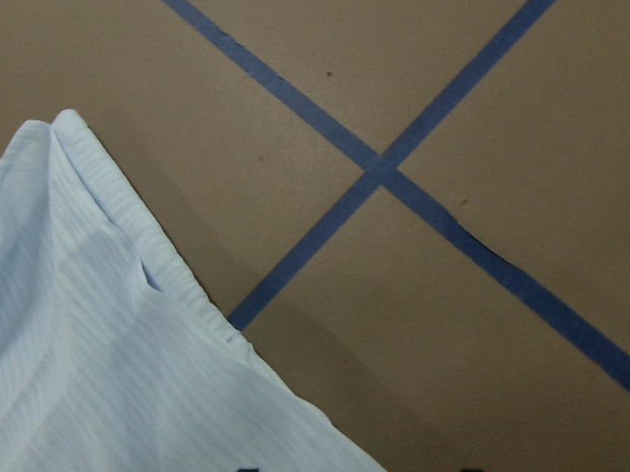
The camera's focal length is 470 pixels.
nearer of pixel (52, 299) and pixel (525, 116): pixel (525, 116)
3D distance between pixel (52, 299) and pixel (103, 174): 0.070 metres
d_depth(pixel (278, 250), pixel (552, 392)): 0.051 metres
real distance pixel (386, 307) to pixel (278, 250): 0.057 metres
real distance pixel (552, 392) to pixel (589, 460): 0.024 metres
